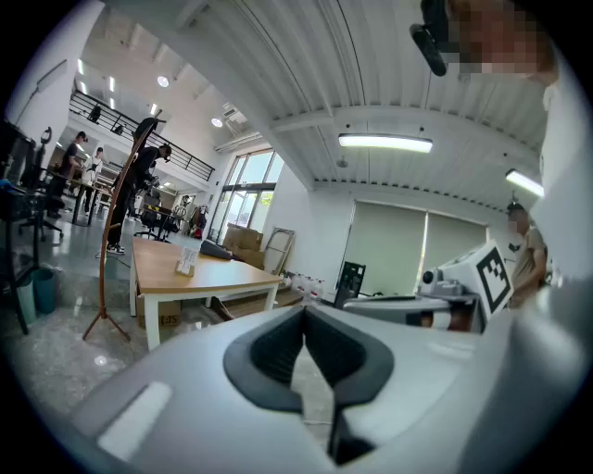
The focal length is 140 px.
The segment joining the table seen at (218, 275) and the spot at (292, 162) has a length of 2.57 metres.
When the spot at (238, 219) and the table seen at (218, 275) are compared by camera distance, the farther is the spot at (238, 219).
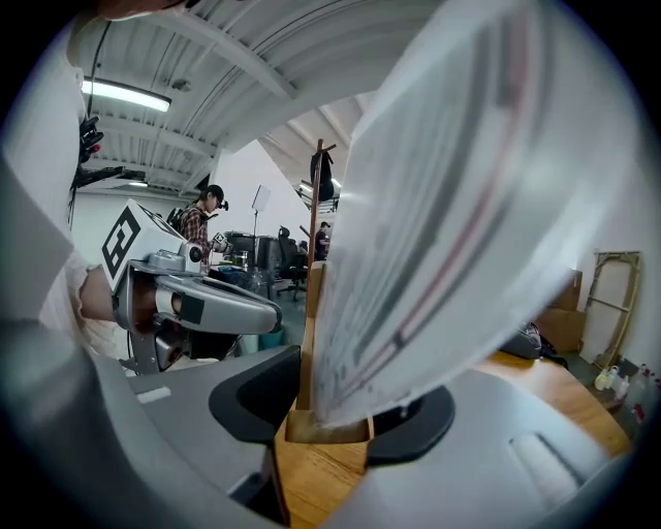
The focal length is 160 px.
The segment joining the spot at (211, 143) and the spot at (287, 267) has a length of 2.69 metres.
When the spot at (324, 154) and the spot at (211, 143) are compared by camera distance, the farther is the spot at (211, 143).
